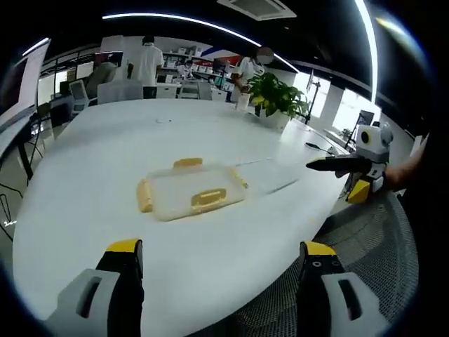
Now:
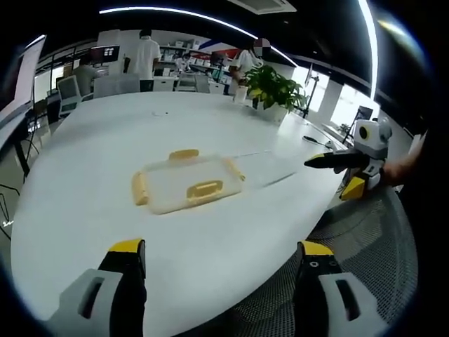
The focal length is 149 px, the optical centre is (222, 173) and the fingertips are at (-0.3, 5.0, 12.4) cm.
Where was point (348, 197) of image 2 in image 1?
[353, 200]
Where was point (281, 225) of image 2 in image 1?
[284, 232]
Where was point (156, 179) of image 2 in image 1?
[161, 187]
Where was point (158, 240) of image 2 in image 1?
[162, 246]
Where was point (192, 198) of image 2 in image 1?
[196, 206]
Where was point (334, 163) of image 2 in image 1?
[336, 167]
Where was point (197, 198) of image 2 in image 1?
[201, 206]
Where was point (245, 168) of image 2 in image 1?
[247, 175]
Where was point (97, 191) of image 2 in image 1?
[101, 197]
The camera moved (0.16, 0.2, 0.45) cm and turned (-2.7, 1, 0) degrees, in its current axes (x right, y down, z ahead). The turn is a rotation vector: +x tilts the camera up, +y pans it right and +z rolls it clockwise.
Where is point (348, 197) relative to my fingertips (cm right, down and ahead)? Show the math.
In image 1: (353, 200)
Lens distortion: too large to triangulate
Depth by eye ≈ 16.5 cm
Right of the camera ≈ 19.4 cm
Down from the camera ≈ 3.7 cm
From the fingertips = (right, down, depth) - fingertips = (19.4, 3.7, 16.5) - (-0.3, 5.0, 12.4) = (19.7, -1.3, 4.1) cm
If I closed now, would that point be between the fingertips? no
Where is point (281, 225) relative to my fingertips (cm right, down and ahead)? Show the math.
In image 1: (284, 232)
Lens distortion: too large to triangulate
Depth by eye ≈ 23.0 cm
Right of the camera ≈ 10.2 cm
Down from the camera ≈ 8.8 cm
From the fingertips = (right, down, depth) - fingertips = (10.2, 8.8, 23.0) - (-0.3, 5.0, 12.4) = (10.5, 3.8, 10.6) cm
If I closed now, would that point be between the fingertips? no
